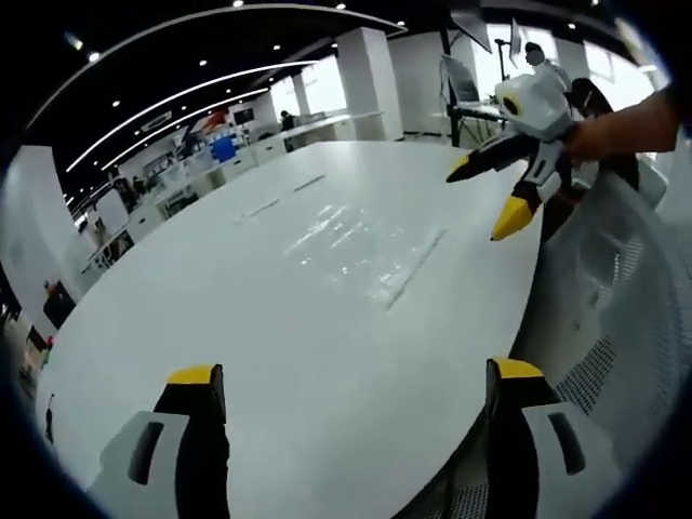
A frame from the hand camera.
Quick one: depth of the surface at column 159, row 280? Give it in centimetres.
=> 39.7 cm
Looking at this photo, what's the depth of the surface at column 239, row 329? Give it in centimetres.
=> 25.8 cm
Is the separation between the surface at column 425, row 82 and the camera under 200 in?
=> yes
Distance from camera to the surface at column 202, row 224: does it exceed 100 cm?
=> no
